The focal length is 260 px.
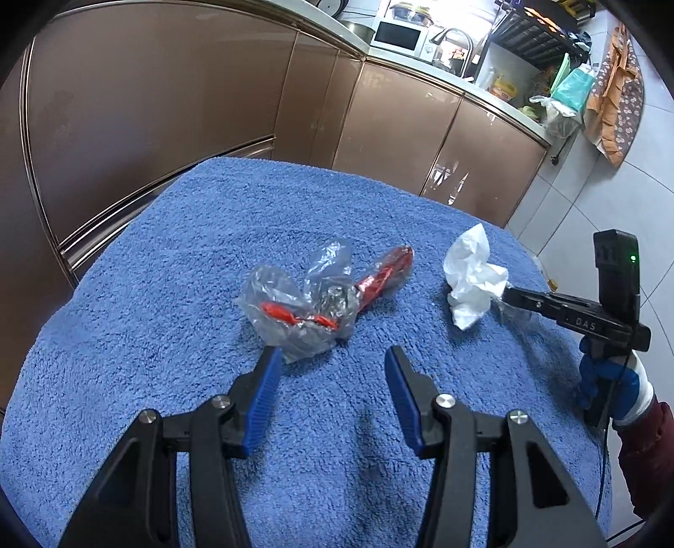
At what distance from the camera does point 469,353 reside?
0.636 ft

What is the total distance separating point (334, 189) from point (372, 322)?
205 mm

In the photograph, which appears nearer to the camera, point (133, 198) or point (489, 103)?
point (133, 198)

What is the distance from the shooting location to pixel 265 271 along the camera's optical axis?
0.501ft

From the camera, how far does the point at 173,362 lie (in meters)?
0.130

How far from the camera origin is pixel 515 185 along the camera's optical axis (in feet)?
2.969

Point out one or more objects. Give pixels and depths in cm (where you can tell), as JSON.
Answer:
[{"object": "microwave", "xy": [400, 36]}, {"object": "crumpled white tissue", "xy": [473, 276], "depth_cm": 20.1}, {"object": "blue towel", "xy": [210, 235], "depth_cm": 21.1}]

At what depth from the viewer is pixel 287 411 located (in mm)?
132

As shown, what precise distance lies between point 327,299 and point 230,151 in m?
0.457

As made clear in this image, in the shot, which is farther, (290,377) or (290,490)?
(290,377)

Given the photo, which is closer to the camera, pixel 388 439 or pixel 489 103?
pixel 388 439

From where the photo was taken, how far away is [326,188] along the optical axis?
32.4 centimetres

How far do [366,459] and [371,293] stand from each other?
0.372 feet

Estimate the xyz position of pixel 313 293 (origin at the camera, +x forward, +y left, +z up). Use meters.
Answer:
(0.173, 0.014, -0.006)

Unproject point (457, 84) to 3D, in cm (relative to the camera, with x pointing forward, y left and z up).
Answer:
(73.6, -50.5, 81.6)

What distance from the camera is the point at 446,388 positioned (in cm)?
16.5

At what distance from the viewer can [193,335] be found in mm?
146

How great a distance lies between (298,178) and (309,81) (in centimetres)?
50.3
